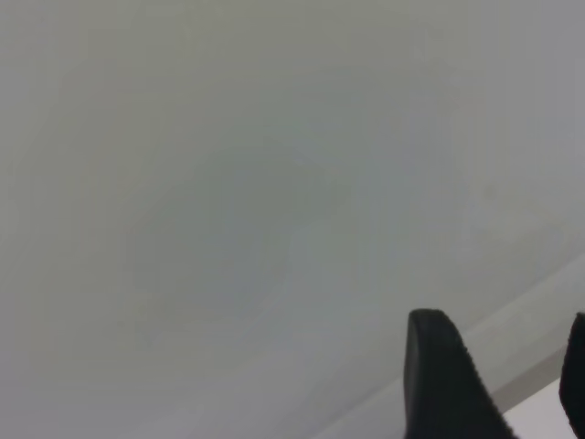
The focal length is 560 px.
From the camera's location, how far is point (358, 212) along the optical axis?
0.428 meters

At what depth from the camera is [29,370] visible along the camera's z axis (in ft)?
1.303

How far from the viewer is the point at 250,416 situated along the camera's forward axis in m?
0.482

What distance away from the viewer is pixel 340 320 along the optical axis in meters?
0.468

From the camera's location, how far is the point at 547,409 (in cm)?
48.8

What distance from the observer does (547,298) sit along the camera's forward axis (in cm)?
52.9

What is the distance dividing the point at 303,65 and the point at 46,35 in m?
0.152

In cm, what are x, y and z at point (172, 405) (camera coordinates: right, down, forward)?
(-10.1, 14.4, 45.1)

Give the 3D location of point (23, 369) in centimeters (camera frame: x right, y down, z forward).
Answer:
(-19.2, 10.1, 39.5)

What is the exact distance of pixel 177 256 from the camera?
1.297ft

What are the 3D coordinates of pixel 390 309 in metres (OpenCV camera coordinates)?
(0.079, 0.072, 0.480)

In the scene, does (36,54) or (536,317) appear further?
(536,317)

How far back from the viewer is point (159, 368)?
0.431 m

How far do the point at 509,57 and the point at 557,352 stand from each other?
0.913 feet

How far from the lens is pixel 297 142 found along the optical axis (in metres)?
0.388

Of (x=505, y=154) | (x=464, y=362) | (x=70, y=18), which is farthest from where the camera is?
(x=505, y=154)

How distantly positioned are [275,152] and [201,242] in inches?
3.27

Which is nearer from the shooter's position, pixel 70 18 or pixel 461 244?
pixel 70 18

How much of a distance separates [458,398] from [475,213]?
0.397 meters

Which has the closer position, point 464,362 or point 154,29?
point 464,362

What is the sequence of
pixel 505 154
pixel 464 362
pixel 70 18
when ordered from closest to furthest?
pixel 464 362 < pixel 70 18 < pixel 505 154

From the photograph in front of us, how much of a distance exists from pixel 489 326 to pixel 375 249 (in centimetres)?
15.8

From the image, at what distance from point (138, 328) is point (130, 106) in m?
0.163
